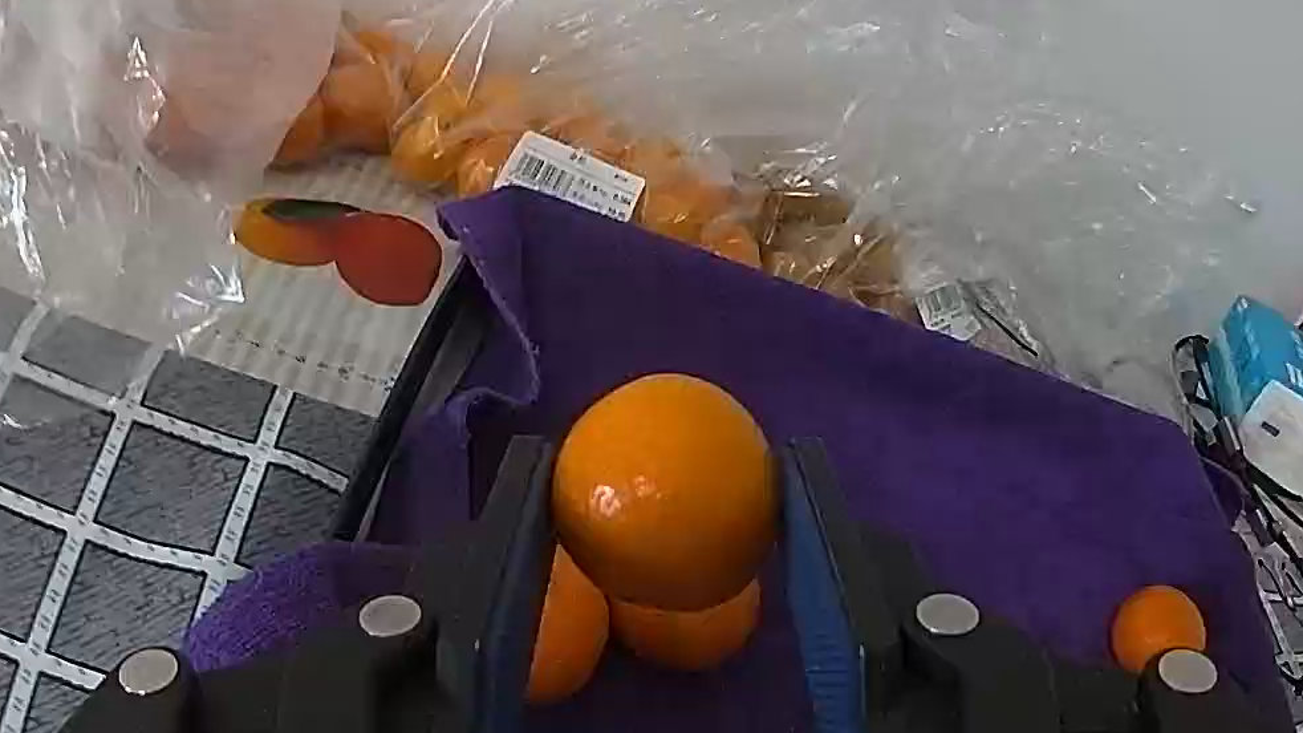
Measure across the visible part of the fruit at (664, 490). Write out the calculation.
True size: about 3.4 cm
Endpoints: (664, 373), (664, 607)
Size in the image = 607 - 373 = 234 px
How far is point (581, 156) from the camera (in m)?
0.340
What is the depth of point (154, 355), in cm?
20.7
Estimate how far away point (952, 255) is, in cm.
36.0
